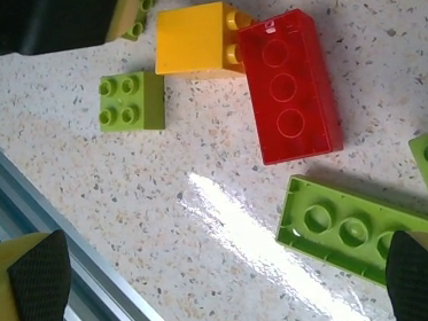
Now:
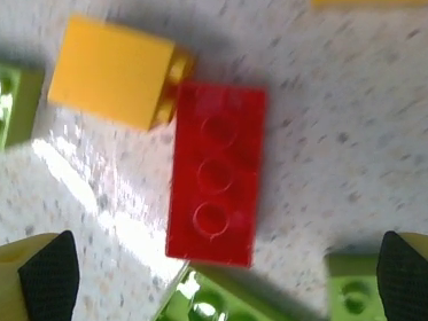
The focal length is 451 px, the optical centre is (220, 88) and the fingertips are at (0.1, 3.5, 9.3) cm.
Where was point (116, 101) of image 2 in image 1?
[196, 55]
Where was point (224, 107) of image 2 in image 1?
[274, 33]
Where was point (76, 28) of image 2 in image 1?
[161, 20]
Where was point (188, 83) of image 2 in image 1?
[244, 29]
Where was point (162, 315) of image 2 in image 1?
[283, 226]
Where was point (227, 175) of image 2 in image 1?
[292, 85]
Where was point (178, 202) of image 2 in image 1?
[261, 118]
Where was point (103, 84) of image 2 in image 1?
[186, 48]
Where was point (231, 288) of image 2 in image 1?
[336, 189]
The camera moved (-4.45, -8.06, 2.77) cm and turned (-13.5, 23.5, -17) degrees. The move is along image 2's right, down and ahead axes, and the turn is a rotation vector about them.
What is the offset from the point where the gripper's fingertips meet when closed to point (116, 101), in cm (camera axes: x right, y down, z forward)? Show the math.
Same point in image 1: (196, 55)
Lens distortion: small
With the camera's turn undone = (196, 55) rotated by (13.5, -23.5, 17) degrees = (21, -103)
Parallax in y = -103 − 101 = -204 px
Pixels from centre = -103 − 88 = -191 px
Depth = (focal length × move down − pixels from centre × move ahead) ÷ parallax = (451 × (-8.06) − (-191) × 2.77) ÷ (-204) = (-3635.06 − (-529.07)) ÷ (-204) = -3105.99 ÷ (-204) = 15.2 cm
Right of the camera = (x − centre x) × depth ÷ focal length = (116 − 220) × 15.2 ÷ 451 = -3.5 cm
Down from the camera = (y − centre y) × depth ÷ focal length = (101 − 88) × 15.2 ÷ 451 = 0.4 cm
From the fingertips = (right, down, depth) − fingertips = (-3.5, 0.4, 15.2) − (0.1, 3.5, 9.3) = (-3.6, -3.1, 5.9) cm
Is that point where the fingertips would close? no
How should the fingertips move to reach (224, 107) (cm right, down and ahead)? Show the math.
Same point in image 1: (274, 33)
Lens distortion: small
With the camera's turn undone = (274, 33) rotated by (13.5, -23.5, 17) degrees = (117, -92)
Parallax in y = -92 − 107 = -199 px
Pixels from centre = -92 − 88 = -180 px
Depth = (focal length × move down − pixels from centre × move ahead) ÷ parallax = (451 × (-8.06) − (-180) × 2.77) ÷ (-199) = (-3635.06 − (-498.6)) ÷ (-199) = -3136.46 ÷ (-199) = 15.8 cm
Right of the camera = (x − centre x) × depth ÷ focal length = (224 − 220) × 15.8 ÷ 451 = 0.1 cm
Down from the camera = (y − centre y) × depth ÷ focal length = (107 − 88) × 15.8 ÷ 451 = 0.7 cm
From the fingertips = (right, down, depth) − fingertips = (0.1, 0.7, 15.8) − (0.1, 3.5, 9.3) = (0.0, -2.8, 6.5) cm
Is that point where the fingertips would close? no
